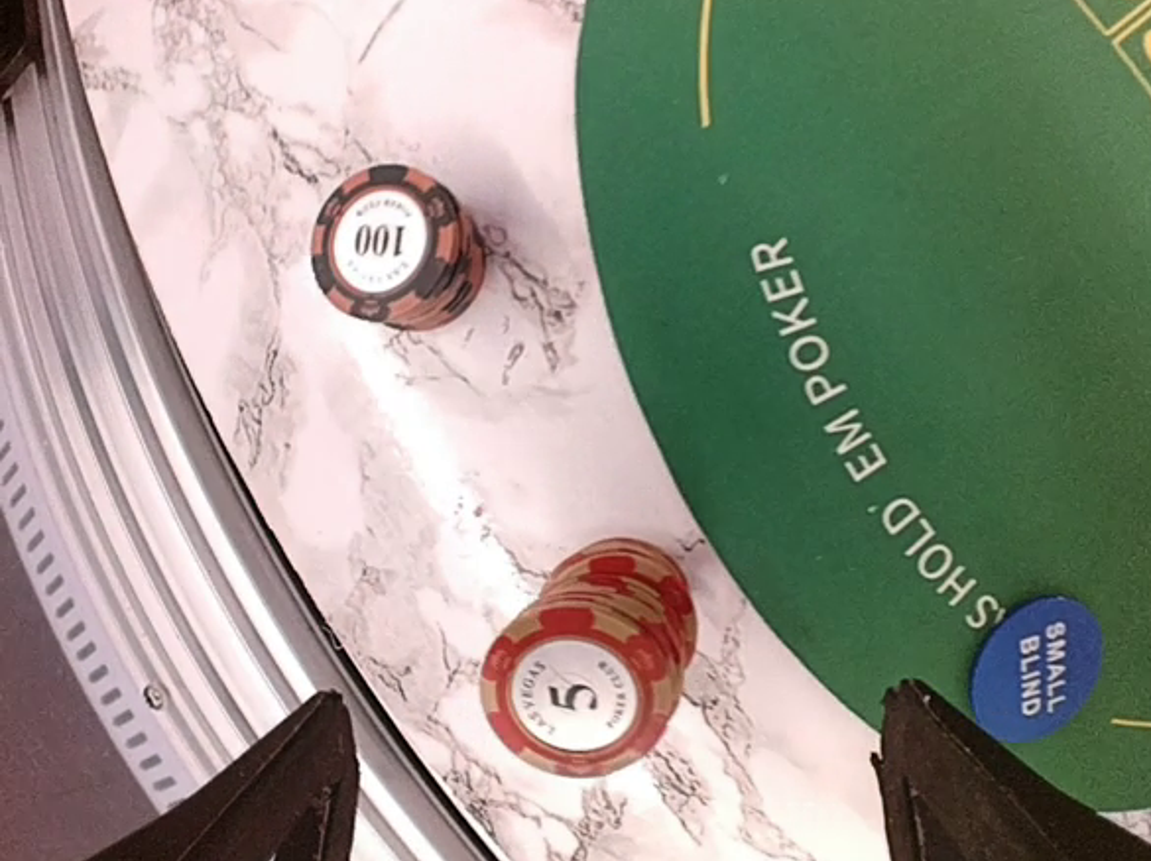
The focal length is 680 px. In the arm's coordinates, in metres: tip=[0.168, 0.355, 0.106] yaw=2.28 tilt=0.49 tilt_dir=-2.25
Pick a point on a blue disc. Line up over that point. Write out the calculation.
Blue disc: pixel (1037, 667)
Going straight down, the gripper lands at: (635, 662)
Offset right in the image ≈ 0.120 m
Offset up in the image ≈ -0.032 m
Image right, in the arm's axes = (cos(yaw), sin(yaw)) = (cos(2.28), sin(2.28)) = (-0.651, 0.759)
Image up, in the arm's axes = (-sin(yaw), cos(yaw)) = (-0.759, -0.651)
Move = offset right × image right + offset up × image up = 0.120 × (-0.651, 0.759) + (-0.032) × (-0.759, -0.651) = (-0.054, 0.112) m
Goal = tip + move = (0.168, 0.355) + (-0.054, 0.112) = (0.114, 0.467) m
Distance to move = √((-0.054)² + 0.112²) = 0.124 m
Lined up before the move (within 0.02 m)? 0.124 ≥ 0.02, so no
